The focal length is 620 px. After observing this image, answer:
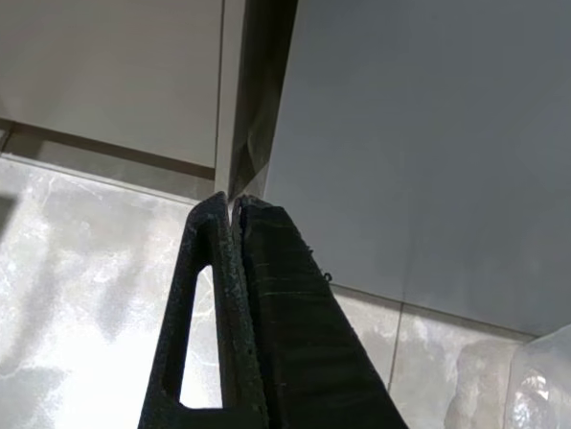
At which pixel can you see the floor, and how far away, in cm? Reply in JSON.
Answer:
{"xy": [32, 324], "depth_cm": 76.0}

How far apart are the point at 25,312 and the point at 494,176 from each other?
1.897 feet

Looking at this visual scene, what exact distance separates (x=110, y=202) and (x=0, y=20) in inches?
12.22

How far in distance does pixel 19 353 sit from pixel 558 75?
65.4 cm

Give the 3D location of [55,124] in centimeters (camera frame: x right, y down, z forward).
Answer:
(-29.3, -11.5, 75.4)

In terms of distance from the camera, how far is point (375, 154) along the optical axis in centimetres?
55.1

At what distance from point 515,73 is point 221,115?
0.328m

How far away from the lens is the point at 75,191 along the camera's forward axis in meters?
0.848

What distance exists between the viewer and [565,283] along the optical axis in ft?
2.224

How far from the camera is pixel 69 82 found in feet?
2.208

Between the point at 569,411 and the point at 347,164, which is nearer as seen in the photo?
the point at 347,164

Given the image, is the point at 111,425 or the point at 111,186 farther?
the point at 111,186

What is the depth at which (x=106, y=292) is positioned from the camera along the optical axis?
795 mm

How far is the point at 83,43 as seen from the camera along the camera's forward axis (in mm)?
612

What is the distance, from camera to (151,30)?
0.576 meters

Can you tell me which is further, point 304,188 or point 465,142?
point 304,188

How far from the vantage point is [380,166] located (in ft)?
1.856

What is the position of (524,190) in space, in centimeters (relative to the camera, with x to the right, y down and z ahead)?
(19.5, -1.9, 55.3)
